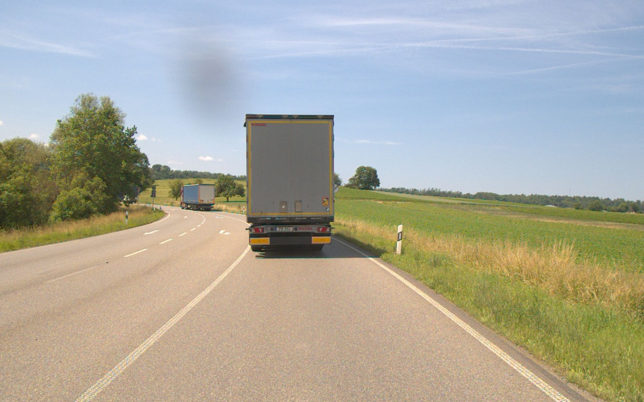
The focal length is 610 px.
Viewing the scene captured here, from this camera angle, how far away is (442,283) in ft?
37.7

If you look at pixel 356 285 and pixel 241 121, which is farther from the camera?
pixel 241 121

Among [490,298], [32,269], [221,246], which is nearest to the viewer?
[490,298]

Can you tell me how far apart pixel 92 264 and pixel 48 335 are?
29.1 feet

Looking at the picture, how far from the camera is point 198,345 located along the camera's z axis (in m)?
6.66

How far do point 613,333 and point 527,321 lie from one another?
107 centimetres

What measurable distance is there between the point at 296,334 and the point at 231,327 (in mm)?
935

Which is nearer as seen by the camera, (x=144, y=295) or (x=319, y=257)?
(x=144, y=295)

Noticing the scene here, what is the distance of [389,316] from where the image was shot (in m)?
8.57

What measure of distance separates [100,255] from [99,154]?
57942 millimetres

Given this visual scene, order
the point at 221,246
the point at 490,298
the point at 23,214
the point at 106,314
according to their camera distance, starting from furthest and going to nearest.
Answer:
1. the point at 23,214
2. the point at 221,246
3. the point at 490,298
4. the point at 106,314

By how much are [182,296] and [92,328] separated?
271 cm

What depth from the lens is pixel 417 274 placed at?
1340 cm

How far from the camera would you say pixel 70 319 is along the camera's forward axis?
809cm

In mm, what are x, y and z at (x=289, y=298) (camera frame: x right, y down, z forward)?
(-530, 1540, 10039)

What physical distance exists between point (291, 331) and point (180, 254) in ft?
39.9

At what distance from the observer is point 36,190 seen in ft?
133

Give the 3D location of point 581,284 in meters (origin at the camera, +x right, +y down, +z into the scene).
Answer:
(4.74, 1.46, 11.11)

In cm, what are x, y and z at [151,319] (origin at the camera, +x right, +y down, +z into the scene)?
(-227, 152, 812)

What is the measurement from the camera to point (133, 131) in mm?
79734

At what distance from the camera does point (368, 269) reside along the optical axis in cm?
1462

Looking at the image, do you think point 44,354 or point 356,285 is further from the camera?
point 356,285

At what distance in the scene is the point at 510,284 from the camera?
1149cm
